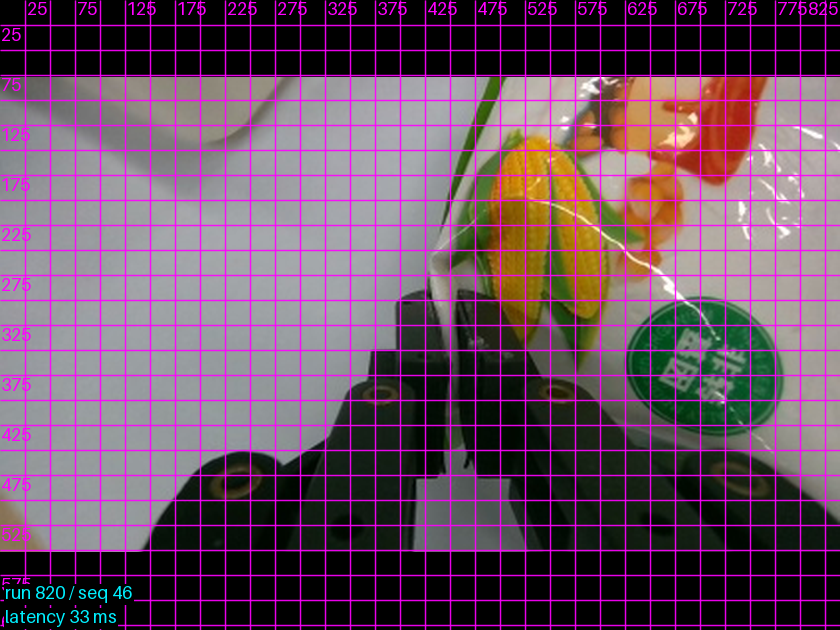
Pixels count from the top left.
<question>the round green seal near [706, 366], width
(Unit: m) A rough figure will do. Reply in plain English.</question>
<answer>Approximately 0.03 metres.</answer>
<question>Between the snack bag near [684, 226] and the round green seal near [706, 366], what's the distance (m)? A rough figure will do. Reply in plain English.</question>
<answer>~0.03 metres</answer>
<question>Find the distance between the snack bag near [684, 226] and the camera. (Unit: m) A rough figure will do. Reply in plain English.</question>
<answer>The snack bag near [684, 226] sits about 0.09 metres away.</answer>
